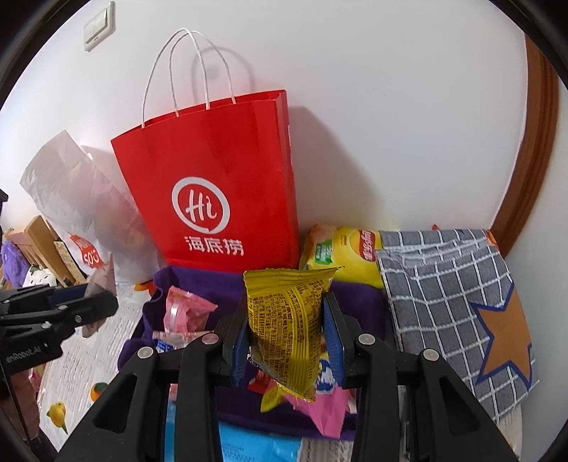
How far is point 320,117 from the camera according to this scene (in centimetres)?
27.6

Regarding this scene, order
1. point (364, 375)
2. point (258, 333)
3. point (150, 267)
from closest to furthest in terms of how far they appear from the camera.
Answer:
point (364, 375)
point (258, 333)
point (150, 267)

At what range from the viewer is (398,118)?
0.844ft

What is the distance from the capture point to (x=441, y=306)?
0.24 meters

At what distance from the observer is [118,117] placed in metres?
0.27

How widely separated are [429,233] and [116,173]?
0.58m

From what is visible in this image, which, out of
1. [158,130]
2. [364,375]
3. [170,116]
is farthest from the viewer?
[170,116]

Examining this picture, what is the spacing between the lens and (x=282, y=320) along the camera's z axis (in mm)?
91

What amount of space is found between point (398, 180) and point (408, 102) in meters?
0.13

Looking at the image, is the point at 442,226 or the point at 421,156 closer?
the point at 421,156

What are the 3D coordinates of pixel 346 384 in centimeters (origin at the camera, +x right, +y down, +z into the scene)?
(2.2, 5.4, 6.1)

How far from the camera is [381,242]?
0.33 m

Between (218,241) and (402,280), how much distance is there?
0.26 meters

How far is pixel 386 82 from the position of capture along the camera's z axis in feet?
0.74

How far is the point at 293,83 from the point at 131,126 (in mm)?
285

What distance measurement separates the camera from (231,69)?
0.778ft

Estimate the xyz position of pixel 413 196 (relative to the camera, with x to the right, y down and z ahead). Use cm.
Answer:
(22.6, -6.3, 33.2)

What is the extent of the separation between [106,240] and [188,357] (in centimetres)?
33.4

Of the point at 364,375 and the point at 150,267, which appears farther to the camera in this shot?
the point at 150,267

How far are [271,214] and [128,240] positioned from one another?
0.26 meters

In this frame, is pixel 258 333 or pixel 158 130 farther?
pixel 158 130

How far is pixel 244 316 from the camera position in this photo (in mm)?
93

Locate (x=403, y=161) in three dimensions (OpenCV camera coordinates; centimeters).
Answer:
(18.7, -11.2, 29.9)
